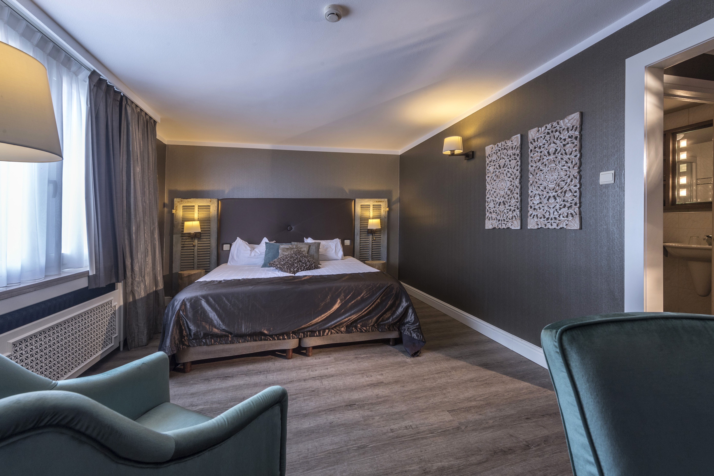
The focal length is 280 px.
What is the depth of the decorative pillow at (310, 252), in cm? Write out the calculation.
Opposite edges: (291, 244), (320, 244)
Real size ≈ 39.7 cm
Size in the image = 320 - 291 = 29 px
Distance from the camera = focal length · real size / size in the image = 280 · 39.7 / 29 = 383.3 cm
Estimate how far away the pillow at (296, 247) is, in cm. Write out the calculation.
Opposite edges: (278, 250), (309, 247)
Real size ≈ 38.0 cm
Size in the image = √((309 - 278)² + (250 - 247)²) = 31 px
Distance from the camera = focal length · real size / size in the image = 280 · 38.0 / 31 = 343.2 cm
